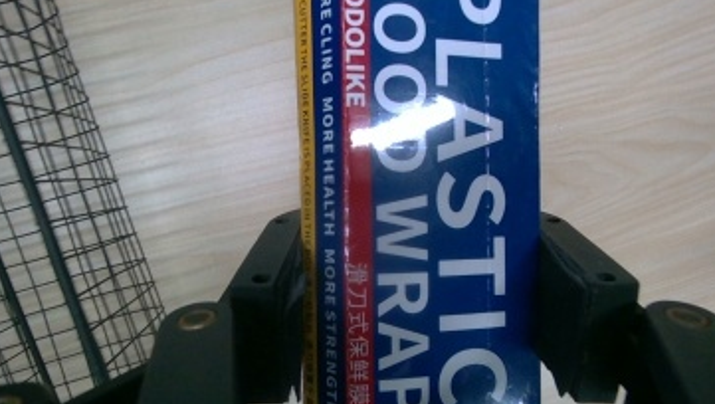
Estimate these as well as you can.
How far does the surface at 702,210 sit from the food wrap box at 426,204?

31.1 centimeters or so.

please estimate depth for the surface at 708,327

The camera is 6.3 centimeters from the surface at 708,327.

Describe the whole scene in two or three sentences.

A black two-fingered gripper is holding a blue, red and yellow box of plastic food wrap over a pale wood-grain surface. Part of a dark wire mesh basket is visible on the left side. Light glares off the shiny front of the box.

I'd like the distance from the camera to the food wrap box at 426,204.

It's roughly 7.9 centimeters from the lens.

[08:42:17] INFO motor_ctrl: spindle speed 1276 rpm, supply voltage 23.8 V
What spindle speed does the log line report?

1276 rpm

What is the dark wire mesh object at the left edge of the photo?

It is a wire basket.

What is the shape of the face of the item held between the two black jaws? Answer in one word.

Rectangular

